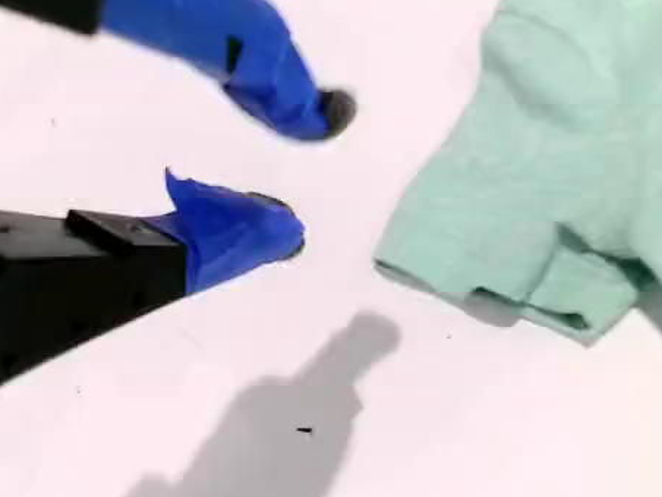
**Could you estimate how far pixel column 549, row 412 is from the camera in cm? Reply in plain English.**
Pixel column 549, row 412 lies at roughly 15.2cm from the camera.

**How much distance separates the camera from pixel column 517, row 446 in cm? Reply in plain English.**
The z-distance from the camera to pixel column 517, row 446 is 15.3cm.

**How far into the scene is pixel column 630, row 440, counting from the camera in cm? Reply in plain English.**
Pixel column 630, row 440 is at a depth of 14.1cm.

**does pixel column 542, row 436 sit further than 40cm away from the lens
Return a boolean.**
False

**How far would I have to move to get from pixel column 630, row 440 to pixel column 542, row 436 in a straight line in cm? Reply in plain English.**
The distance separating pixel column 630, row 440 and pixel column 542, row 436 is roughly 2.1cm.

